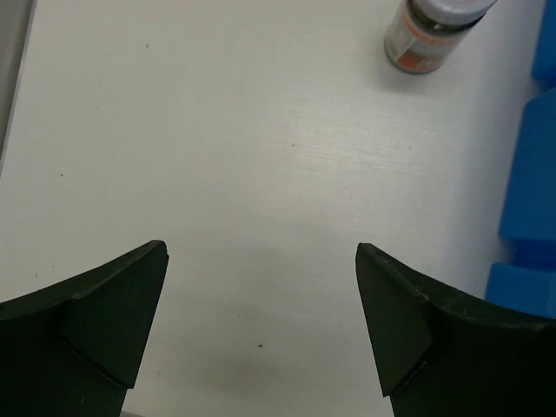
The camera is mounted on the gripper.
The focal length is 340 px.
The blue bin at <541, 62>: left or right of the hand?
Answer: Right, that's it.
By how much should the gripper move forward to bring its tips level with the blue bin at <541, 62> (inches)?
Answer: 8.5 in or so.
